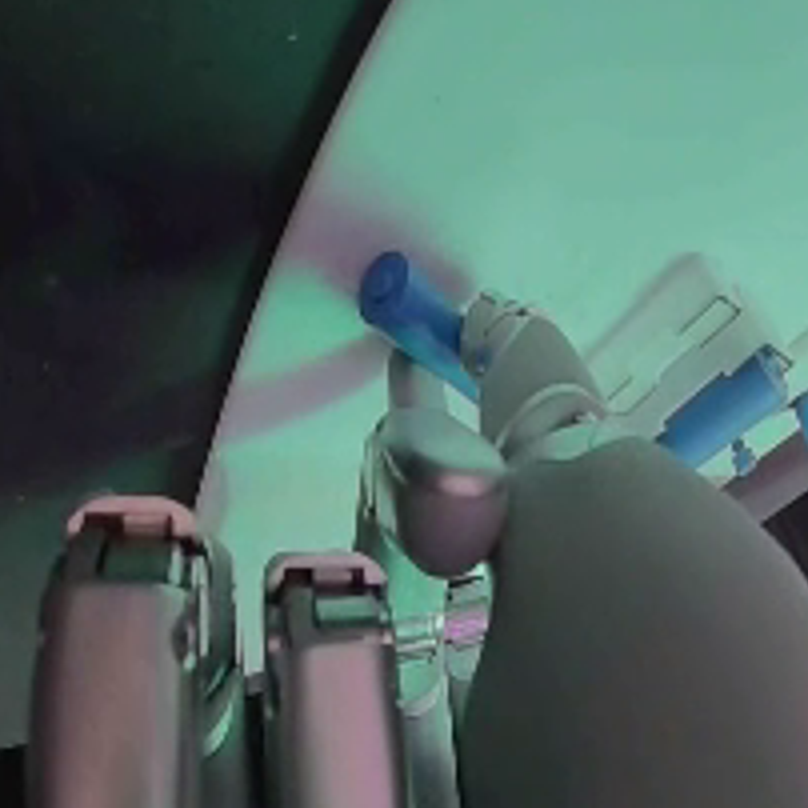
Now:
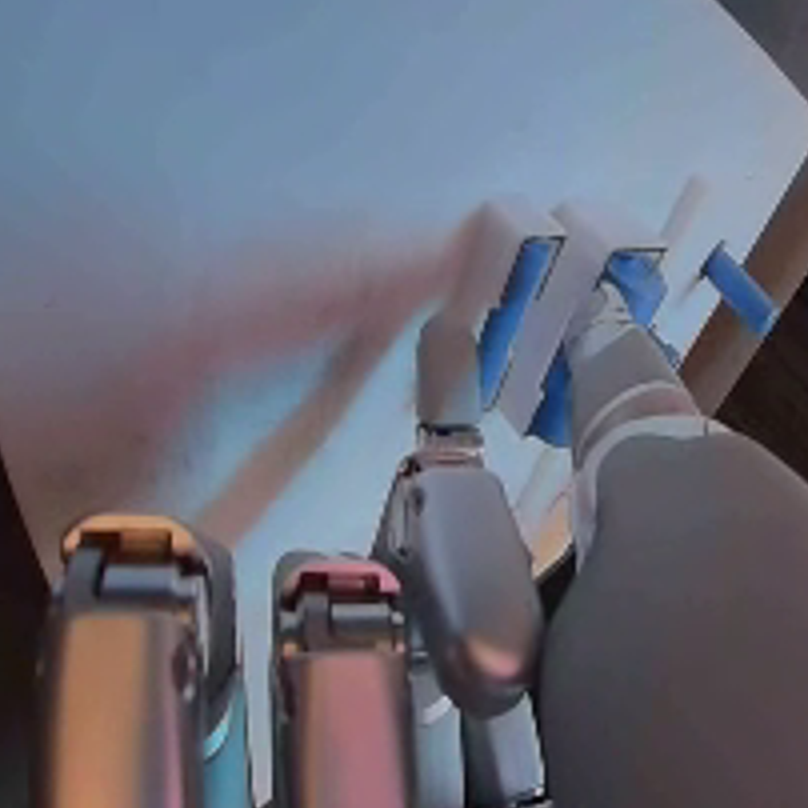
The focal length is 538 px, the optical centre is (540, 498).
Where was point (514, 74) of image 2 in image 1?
[766, 171]
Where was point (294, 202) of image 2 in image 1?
[613, 159]
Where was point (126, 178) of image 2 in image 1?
[545, 54]
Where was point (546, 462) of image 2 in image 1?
hidden
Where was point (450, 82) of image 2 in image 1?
[733, 150]
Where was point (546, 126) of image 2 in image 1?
[763, 220]
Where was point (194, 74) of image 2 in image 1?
[622, 26]
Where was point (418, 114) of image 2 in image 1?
[707, 158]
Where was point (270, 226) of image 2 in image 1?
[591, 164]
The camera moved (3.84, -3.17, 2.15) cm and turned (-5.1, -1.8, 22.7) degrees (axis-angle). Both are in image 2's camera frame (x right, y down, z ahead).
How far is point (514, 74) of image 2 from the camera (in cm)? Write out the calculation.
Match in image 1: (766, 171)
Lens distortion: too large to triangulate
Depth ~ 10.5 cm
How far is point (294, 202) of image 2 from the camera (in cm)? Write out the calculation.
Match in image 1: (613, 159)
Lens distortion: too large to triangulate
Depth ~ 8.8 cm
